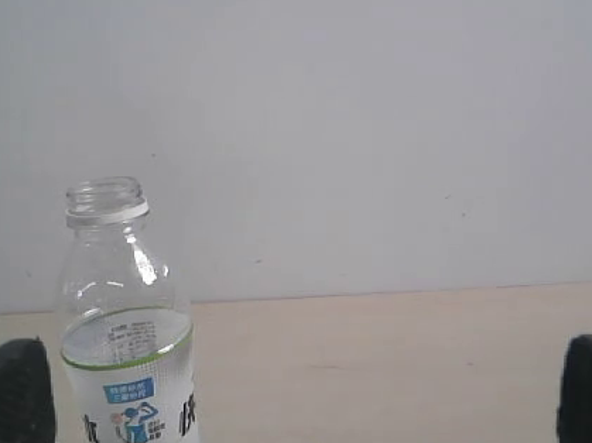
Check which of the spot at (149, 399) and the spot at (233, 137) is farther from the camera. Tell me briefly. The spot at (233, 137) is farther.
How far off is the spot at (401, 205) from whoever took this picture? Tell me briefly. 685 mm from the camera.
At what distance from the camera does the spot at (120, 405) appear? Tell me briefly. Maybe 356 mm.
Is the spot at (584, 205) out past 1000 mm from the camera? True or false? false
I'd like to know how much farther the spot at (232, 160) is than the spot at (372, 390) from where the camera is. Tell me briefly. About 127 mm further away.
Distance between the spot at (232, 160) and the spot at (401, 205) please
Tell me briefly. Around 172 mm, point to point.
